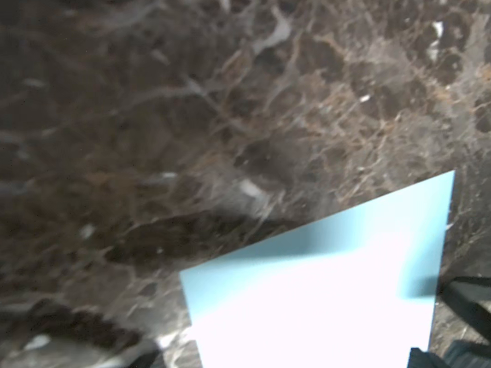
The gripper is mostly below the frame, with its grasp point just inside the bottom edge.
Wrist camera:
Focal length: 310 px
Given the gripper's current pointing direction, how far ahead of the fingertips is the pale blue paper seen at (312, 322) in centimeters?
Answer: 2.6 cm
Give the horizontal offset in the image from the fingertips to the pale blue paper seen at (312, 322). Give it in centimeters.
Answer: 1.1 cm right
